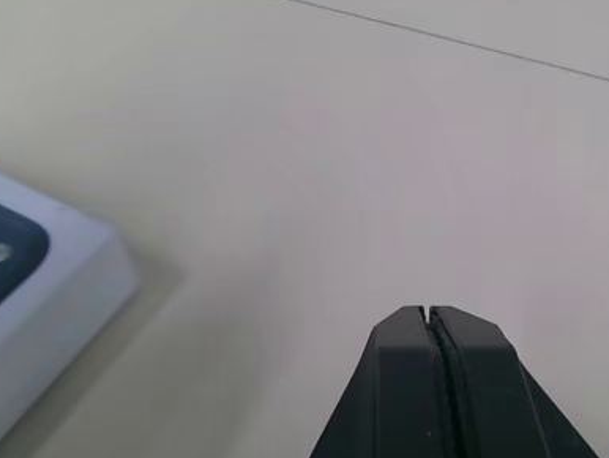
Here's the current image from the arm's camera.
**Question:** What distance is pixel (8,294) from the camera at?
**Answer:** Depth: 15.8 centimeters.

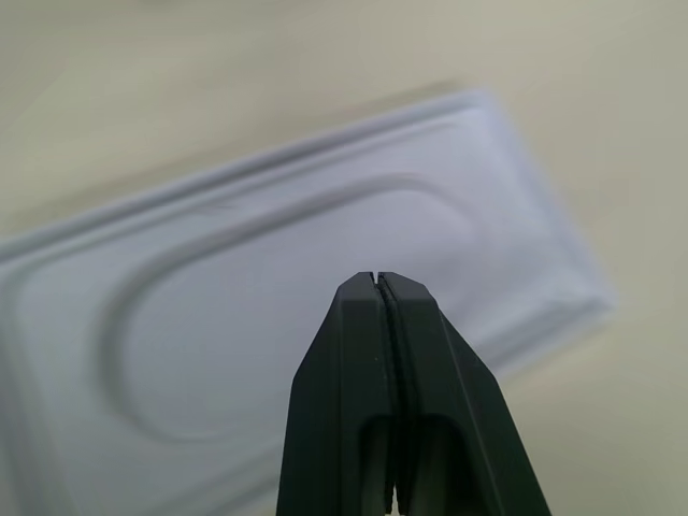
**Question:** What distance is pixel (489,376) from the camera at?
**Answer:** Depth: 6.6 centimeters.

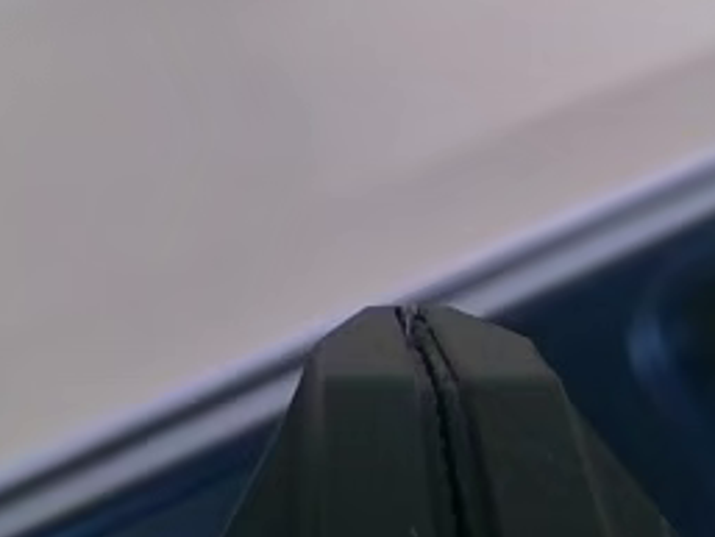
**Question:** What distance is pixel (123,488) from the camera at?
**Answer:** Depth: 11.7 centimeters.

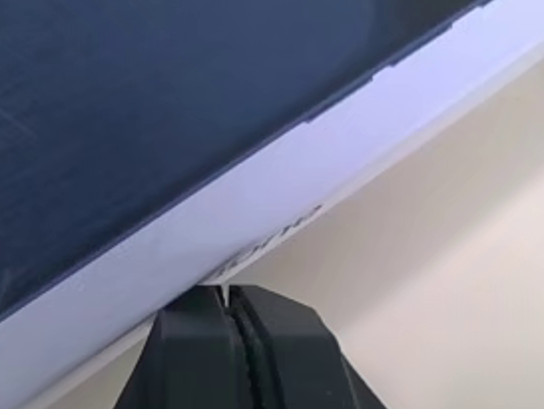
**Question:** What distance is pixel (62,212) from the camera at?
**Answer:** Depth: 8.8 centimeters.

